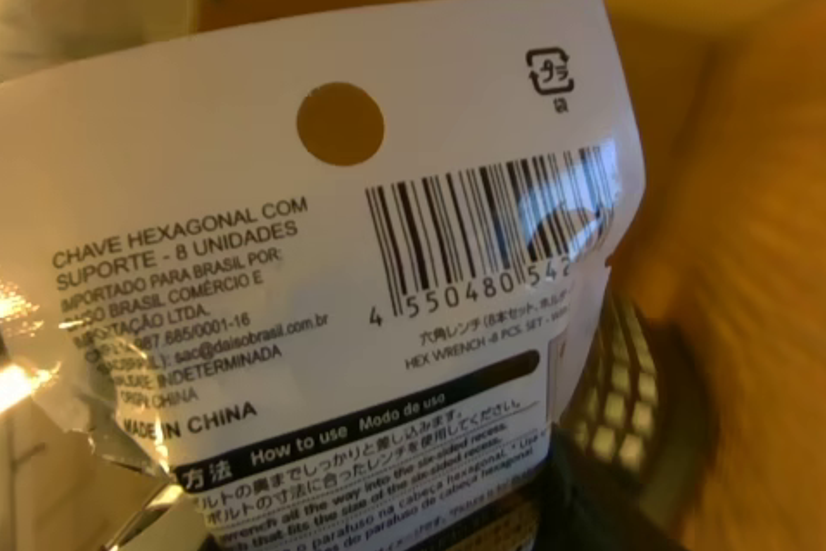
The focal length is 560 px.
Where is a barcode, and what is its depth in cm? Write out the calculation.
Position in the image: (470, 223)
Edge pixels: (489, 167), (515, 281)
Apparent size = sqrt((515 - 489)**2 + (281 - 167)**2) = 117 px
Real size ~ 1.4 cm
Distance from the camera = focal length * real size / apparent size = 560 * 1.4 / 117 = 6.7 cm
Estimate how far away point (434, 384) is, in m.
0.07
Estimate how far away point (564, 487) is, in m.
0.08
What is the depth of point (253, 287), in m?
0.06
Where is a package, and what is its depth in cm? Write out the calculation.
Position in the image: (304, 204)
Edge pixels: (4, 333), (613, 246)
Apparent size = sqrt((613 - 4)**2 + (333 - 246)**2) = 615 px
Real size ~ 7.5 cm
Distance from the camera = focal length * real size / apparent size = 560 * 7.5 / 615 = 6.8 cm
